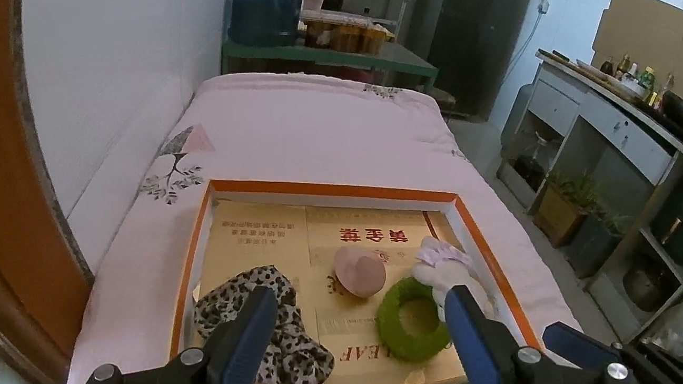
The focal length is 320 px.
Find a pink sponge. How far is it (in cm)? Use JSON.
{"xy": [359, 272], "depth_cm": 26.8}
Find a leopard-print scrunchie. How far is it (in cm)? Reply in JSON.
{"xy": [282, 340], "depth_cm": 21.3}
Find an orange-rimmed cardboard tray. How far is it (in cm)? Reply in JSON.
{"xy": [198, 239], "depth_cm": 27.2}
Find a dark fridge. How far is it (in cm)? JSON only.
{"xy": [471, 13], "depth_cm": 188.0}
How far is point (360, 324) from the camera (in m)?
0.264
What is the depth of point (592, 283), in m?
1.101
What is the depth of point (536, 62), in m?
1.941
